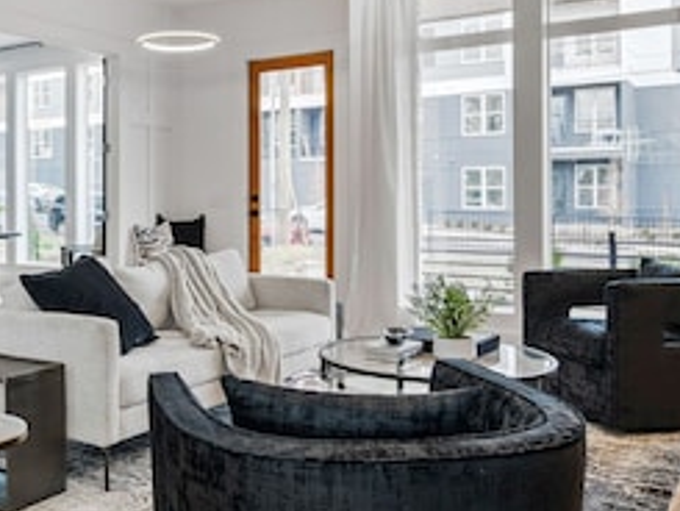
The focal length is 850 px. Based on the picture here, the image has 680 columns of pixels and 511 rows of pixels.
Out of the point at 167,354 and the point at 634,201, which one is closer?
the point at 167,354

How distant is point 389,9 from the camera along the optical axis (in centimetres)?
619

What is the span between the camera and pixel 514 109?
6.06 meters

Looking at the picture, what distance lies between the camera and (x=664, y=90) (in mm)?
5715

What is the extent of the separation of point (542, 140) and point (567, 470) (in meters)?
4.72

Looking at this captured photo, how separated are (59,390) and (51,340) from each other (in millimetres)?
213

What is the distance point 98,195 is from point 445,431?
6.98 meters

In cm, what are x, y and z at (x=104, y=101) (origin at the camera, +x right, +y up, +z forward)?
(-215, 140, 742)

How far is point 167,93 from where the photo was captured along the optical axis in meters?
7.81

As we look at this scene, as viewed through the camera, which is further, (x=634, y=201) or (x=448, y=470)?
(x=634, y=201)

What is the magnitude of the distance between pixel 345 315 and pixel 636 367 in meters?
2.58

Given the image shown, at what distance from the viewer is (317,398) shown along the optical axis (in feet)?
5.34

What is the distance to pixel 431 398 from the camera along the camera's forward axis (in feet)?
5.47

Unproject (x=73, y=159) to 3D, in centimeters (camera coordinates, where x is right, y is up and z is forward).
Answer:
(-273, 98, 831)

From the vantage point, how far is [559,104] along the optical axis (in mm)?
5976

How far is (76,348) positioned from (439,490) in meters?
2.14

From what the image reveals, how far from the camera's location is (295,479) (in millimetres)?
1338

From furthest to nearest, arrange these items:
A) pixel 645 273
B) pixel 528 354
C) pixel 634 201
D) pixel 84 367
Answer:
pixel 634 201 > pixel 645 273 > pixel 528 354 > pixel 84 367

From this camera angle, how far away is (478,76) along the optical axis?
245 inches

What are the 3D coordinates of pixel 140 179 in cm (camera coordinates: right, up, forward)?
(-185, 70, 758)

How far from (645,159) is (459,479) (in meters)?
4.81

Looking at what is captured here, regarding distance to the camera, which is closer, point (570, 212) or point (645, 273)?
point (645, 273)

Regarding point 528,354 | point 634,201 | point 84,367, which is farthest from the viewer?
point 634,201
